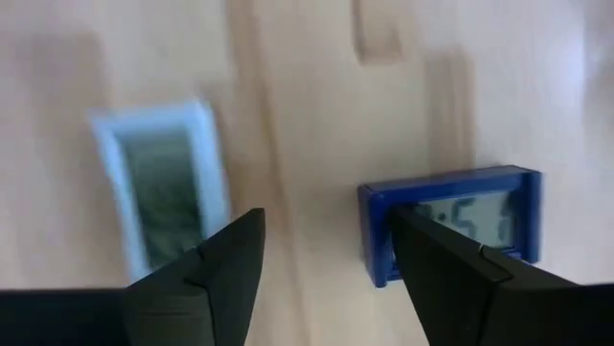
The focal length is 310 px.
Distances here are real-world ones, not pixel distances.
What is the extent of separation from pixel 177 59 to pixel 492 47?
11.7 centimetres

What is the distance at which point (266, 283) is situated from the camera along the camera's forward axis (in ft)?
0.415

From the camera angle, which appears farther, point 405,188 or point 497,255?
point 405,188

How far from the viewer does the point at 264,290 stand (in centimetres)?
12.7

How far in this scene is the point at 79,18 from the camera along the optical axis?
111 millimetres

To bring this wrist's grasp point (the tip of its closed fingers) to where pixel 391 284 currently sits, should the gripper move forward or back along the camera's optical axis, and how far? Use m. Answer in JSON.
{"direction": "forward", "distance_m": 0.020}

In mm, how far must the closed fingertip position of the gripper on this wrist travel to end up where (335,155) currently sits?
26

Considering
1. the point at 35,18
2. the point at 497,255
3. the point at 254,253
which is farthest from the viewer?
the point at 35,18

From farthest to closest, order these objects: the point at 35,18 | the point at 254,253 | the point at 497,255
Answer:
the point at 35,18 → the point at 254,253 → the point at 497,255

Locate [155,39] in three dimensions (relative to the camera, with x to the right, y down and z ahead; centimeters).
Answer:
(-5.4, -4.7, 11.3)

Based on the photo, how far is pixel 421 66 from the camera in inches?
4.58

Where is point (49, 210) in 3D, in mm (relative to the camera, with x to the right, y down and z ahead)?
(-102, 16, 123)

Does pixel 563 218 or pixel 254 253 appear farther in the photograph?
pixel 563 218

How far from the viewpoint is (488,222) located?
4.45 inches

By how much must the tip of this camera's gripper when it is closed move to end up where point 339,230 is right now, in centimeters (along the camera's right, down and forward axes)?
(0.3, 0.5, 1.5)

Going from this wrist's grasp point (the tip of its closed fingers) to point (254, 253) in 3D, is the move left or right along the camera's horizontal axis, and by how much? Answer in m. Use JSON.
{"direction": "left", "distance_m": 0.025}

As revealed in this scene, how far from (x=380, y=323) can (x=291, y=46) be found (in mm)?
118

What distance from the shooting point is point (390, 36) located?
4.49 inches

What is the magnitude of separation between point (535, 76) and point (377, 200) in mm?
79

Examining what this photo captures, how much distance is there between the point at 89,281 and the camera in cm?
12.8

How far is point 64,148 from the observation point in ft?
0.391

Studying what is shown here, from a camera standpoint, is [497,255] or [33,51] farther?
[33,51]

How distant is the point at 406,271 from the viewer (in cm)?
9.5

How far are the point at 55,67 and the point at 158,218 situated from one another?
67mm

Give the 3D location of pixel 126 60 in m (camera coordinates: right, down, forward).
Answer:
(-0.067, -0.041, 0.116)

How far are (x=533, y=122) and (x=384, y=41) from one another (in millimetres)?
67
